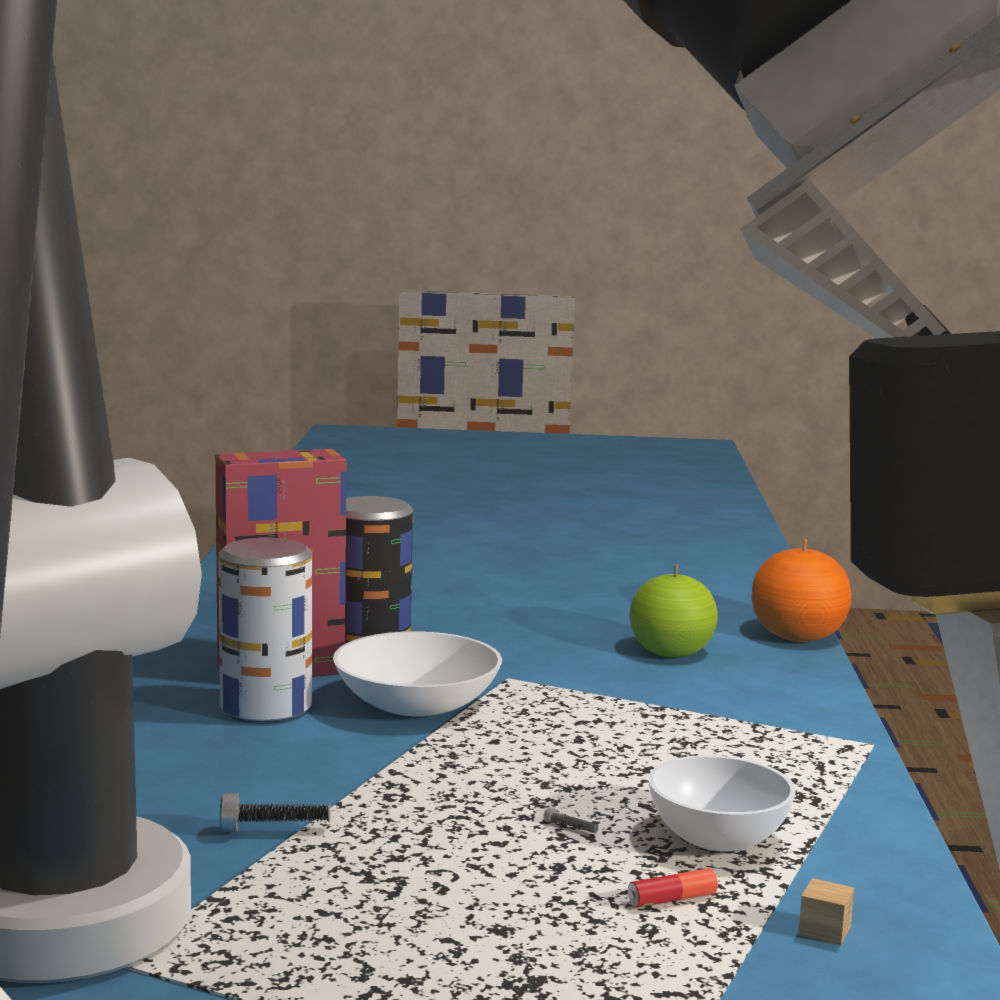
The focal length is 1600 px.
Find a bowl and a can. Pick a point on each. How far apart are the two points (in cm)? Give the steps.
Bowl: at (417, 668), depth ≈ 122.7 cm
Can: at (378, 566), depth ≈ 125.9 cm
Difference across the image ≈ 8.3 cm
Depth difference = 125.9 - 122.7 = 3.2 cm
Distance = sqrt(difference across the image^2 + depth difference^2) = sqrt(8.3^2 + 3.2^2) = 8.9 cm
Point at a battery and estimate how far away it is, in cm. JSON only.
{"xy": [672, 887], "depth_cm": 89.0}
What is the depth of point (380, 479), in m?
1.921
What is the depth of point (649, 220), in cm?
401.4
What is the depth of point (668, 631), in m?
1.281
